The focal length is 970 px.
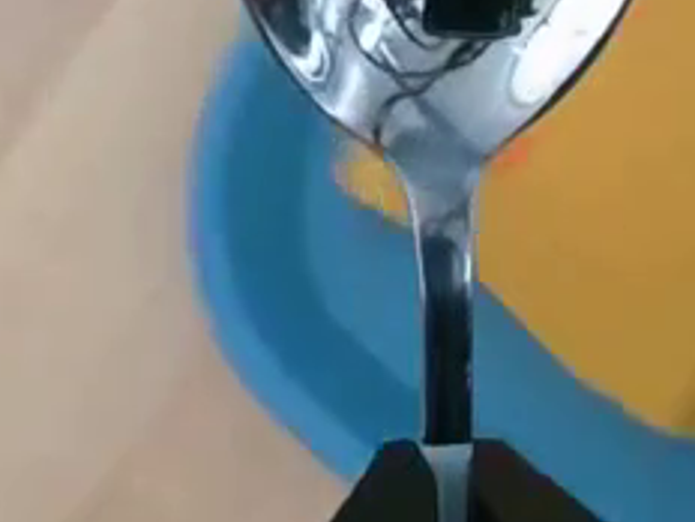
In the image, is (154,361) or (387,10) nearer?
(387,10)

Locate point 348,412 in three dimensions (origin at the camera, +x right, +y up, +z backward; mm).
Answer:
(0, -36, -230)

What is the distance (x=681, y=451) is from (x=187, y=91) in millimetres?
162

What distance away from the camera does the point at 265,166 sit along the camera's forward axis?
0.799 ft

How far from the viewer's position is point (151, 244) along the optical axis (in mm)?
273

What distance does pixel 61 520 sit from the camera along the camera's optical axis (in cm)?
27.4

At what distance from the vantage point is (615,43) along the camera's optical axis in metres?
0.218

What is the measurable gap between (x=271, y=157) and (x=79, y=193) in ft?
0.243

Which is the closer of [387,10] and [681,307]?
[387,10]

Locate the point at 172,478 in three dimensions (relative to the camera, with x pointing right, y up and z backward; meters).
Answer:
(-0.048, -0.059, -0.261)

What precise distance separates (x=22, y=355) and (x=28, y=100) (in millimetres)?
78

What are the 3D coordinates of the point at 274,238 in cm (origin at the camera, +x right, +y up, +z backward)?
(-1.8, 0.5, -24.1)

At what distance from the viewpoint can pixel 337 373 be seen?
0.233m

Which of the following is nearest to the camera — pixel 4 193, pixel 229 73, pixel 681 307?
pixel 681 307

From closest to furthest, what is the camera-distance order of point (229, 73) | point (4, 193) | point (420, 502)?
point (420, 502) < point (229, 73) < point (4, 193)

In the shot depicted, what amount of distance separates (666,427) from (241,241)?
110mm

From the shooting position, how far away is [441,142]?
0.331ft

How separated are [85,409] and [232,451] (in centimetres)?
5.1

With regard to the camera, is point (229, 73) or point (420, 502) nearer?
point (420, 502)

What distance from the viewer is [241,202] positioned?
245 mm

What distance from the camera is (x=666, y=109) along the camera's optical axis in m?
0.210

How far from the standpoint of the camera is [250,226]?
0.800ft

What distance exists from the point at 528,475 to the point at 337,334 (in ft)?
0.464
